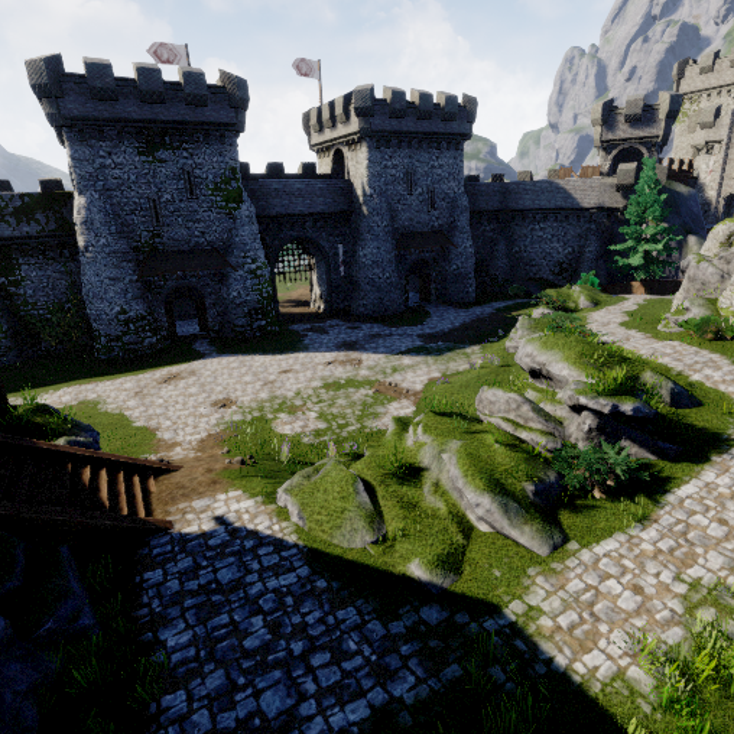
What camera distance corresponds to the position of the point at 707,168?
48917mm

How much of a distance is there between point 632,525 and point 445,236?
114 ft

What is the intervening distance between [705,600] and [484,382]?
1432 centimetres

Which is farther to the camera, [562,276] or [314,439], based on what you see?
[562,276]

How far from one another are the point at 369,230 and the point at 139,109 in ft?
57.6

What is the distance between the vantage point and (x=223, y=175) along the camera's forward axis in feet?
102

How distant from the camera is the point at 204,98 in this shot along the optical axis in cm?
2846

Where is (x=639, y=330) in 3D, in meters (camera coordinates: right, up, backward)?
(13.29, 1.82, -22.23)

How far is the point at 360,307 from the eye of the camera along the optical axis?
3940 cm

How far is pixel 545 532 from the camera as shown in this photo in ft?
30.0

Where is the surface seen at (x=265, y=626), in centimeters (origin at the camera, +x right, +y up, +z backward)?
(-170, -433, -791)

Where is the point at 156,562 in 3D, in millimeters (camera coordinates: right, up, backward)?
(-4185, -3892, -9442)

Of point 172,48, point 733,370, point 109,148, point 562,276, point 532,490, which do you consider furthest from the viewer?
point 562,276

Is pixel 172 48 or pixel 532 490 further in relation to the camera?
pixel 172 48

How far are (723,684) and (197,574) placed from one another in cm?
864

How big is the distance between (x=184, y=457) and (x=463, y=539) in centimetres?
1090

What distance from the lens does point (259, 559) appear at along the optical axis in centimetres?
937

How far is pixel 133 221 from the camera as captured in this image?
29309 mm

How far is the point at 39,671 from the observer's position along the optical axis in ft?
21.1

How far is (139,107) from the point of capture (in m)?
27.3

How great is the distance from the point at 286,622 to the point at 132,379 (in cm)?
2116

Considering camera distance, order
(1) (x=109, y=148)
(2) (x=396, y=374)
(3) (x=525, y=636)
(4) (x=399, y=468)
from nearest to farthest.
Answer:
(3) (x=525, y=636), (4) (x=399, y=468), (2) (x=396, y=374), (1) (x=109, y=148)
